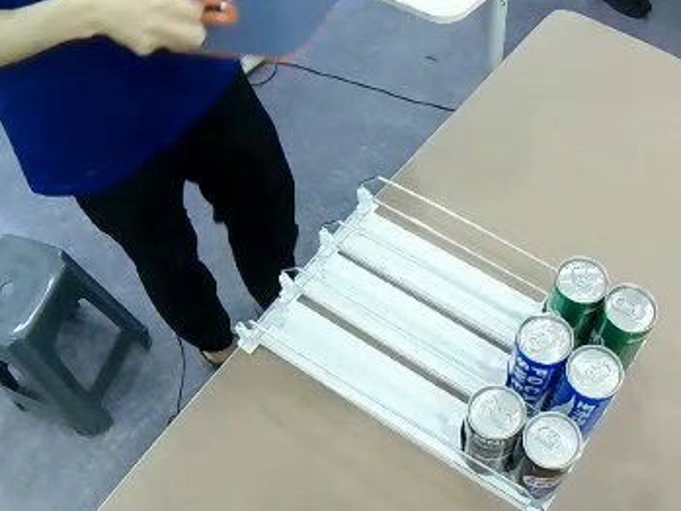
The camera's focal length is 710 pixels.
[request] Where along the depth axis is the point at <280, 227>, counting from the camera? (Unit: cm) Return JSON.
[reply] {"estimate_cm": 140.0}
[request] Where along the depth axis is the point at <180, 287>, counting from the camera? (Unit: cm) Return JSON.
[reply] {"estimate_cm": 130.1}
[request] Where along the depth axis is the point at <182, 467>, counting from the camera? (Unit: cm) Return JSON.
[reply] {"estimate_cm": 71.4}
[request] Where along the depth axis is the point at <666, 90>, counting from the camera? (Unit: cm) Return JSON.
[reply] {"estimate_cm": 94.8}
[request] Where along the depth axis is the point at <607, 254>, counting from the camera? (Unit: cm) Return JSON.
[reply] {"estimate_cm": 80.2}
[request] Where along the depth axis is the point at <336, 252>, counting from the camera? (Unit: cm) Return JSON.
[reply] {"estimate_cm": 83.5}
